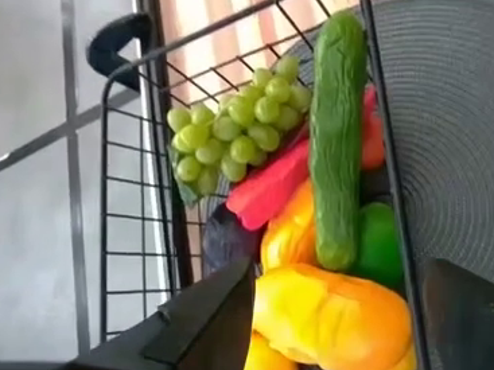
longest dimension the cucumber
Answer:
0.164 m
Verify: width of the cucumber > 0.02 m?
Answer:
Yes
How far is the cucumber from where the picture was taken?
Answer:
0.272 m
